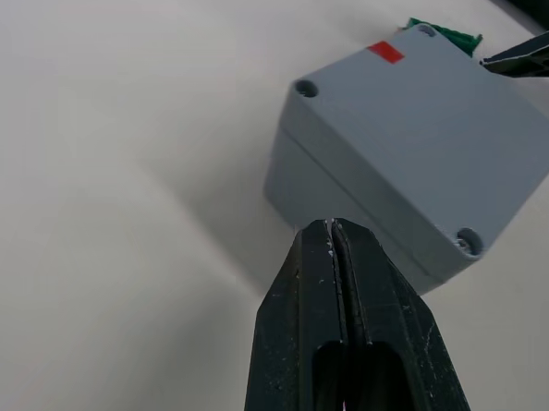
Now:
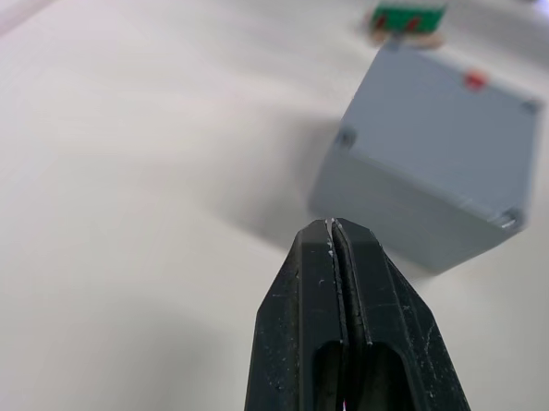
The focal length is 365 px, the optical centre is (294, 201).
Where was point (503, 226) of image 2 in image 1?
moved
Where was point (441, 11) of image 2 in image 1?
[477, 40]
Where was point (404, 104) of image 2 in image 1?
[418, 89]
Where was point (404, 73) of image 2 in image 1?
[426, 62]
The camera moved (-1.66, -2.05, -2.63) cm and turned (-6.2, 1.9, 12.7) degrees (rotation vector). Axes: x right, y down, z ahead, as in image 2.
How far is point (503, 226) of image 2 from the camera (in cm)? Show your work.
Same point in image 1: it moved, so can't triangulate
Depth ≈ 12.9 cm
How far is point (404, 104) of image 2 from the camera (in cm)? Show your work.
Same point in image 1: (418, 89)
Lens distortion: small
Corrected for the turn = (418, 89) rotated by (6.2, -1.9, -12.7) degrees = (377, 21)
Parallax in y = 21 - 104 = -83 px
Pixels from centre = 21 - 201 = -180 px
Depth = (focal length * move down - pixels from centre * move ahead) / parallax = (365 * (-2.05) - (-180) * (-2.63)) / (-83) = (-748.25 - 473.4) / (-83) = -1221.65 / (-83) = 14.7 cm
